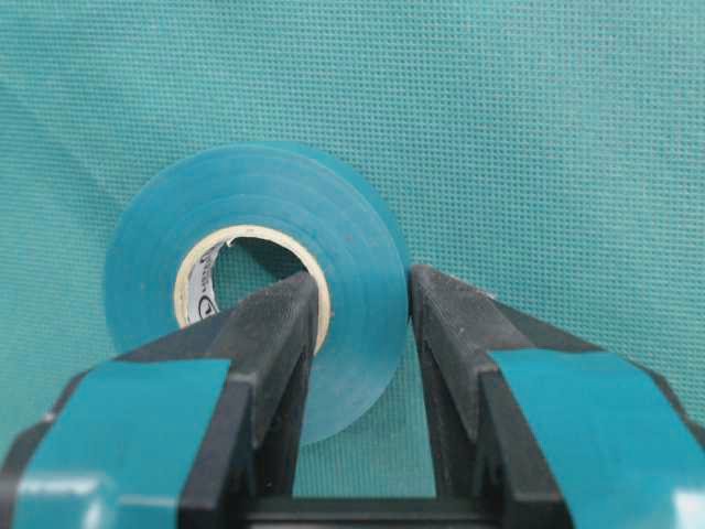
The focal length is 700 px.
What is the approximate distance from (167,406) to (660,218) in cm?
12.3

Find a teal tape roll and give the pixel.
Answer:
[353, 244]

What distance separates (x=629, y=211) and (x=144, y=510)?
0.13 metres

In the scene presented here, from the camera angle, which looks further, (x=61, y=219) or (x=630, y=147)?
(x=61, y=219)

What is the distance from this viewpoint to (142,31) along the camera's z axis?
0.17m

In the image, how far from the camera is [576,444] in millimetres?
70

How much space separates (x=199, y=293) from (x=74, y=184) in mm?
50

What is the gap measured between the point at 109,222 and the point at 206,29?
0.06m

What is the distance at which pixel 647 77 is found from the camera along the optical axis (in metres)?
0.15

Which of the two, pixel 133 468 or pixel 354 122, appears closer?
pixel 133 468

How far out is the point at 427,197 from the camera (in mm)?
166

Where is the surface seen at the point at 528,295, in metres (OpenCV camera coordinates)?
(0.044, 0.009, 0.166)

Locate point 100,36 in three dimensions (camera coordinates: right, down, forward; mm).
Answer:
(-60, -55, 174)

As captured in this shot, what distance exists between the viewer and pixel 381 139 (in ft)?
0.54

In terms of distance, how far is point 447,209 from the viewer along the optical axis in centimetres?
16.6

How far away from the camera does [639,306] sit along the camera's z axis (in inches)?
6.37

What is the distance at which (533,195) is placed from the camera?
16.1 centimetres

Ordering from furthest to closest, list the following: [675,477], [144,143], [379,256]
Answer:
[144,143] → [379,256] → [675,477]
